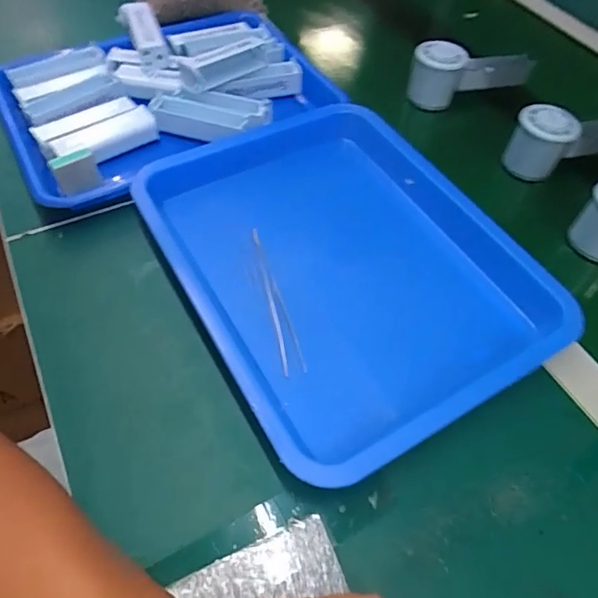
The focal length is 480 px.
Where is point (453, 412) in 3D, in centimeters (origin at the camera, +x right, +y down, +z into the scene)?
(10.4, 7.6, 32.3)

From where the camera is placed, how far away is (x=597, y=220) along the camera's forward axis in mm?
448

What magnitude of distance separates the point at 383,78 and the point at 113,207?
4.319ft

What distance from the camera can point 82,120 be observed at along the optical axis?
486 mm

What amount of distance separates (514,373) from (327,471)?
15.3cm

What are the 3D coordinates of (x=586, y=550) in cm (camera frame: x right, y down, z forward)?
(18.2, 15.9, 30.4)

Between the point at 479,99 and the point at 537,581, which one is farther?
the point at 479,99

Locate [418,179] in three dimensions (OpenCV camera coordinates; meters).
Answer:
(0.115, -0.115, 0.461)

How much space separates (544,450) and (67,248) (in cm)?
42.6

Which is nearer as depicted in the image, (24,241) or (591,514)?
(591,514)

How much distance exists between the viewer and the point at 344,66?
142.3 centimetres

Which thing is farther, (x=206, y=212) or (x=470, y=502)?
(x=206, y=212)

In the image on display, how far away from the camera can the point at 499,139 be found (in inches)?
23.96

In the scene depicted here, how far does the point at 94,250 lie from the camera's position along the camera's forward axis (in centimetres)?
43.6

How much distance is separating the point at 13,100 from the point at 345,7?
1.047 metres

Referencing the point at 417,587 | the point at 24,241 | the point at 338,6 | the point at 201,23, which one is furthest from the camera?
the point at 338,6

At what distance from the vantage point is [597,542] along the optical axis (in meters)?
0.305

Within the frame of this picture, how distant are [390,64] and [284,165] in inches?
45.26

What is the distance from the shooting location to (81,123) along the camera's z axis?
48.6cm

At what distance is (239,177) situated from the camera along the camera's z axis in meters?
0.481

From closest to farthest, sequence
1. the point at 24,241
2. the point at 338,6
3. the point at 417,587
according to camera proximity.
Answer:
the point at 417,587 < the point at 24,241 < the point at 338,6

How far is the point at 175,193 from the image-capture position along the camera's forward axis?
46.2 cm

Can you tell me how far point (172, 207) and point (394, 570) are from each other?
1.173 ft
